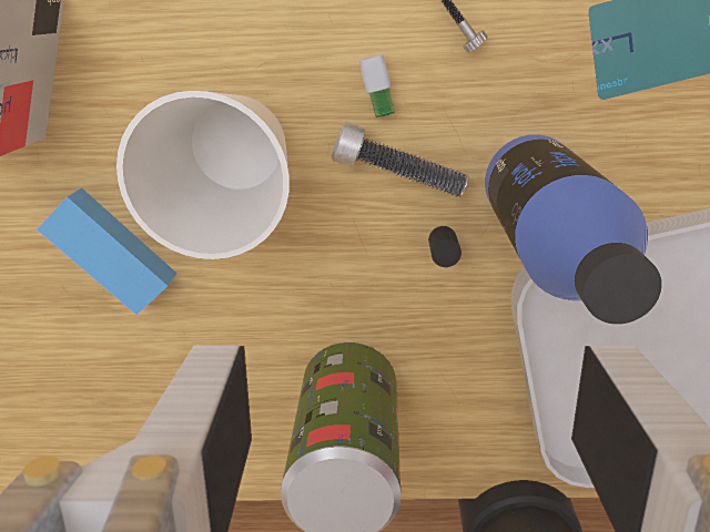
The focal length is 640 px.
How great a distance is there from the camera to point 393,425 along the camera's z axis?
0.388 m

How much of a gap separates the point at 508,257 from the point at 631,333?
0.338 feet

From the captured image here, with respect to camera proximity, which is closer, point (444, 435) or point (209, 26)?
point (209, 26)

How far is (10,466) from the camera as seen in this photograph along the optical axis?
0.503 m

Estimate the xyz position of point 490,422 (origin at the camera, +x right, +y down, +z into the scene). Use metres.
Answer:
(0.100, 0.116, 0.472)

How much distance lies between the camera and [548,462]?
458 millimetres

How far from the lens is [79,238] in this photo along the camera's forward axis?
1.332 ft

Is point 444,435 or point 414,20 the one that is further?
point 444,435

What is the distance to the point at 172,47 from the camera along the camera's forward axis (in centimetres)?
38.0

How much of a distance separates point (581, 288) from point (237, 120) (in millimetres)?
233

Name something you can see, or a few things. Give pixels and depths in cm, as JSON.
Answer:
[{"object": "bottle", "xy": [572, 228], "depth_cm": 27.2}, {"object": "bolt", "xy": [395, 161], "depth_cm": 38.3}, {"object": "cup", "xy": [204, 172], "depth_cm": 40.4}, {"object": "plug", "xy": [377, 84], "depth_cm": 37.1}, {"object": "can", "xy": [344, 443], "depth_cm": 34.4}, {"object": "card", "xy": [663, 41], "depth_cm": 36.7}]

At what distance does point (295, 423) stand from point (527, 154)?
0.682 feet

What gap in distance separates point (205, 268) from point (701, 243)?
325mm

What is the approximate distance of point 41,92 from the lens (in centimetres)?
38.0

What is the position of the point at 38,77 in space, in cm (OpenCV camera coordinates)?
(-18.0, -10.7, 37.0)

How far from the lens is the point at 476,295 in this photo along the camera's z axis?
0.434m

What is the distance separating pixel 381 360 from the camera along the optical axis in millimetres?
439
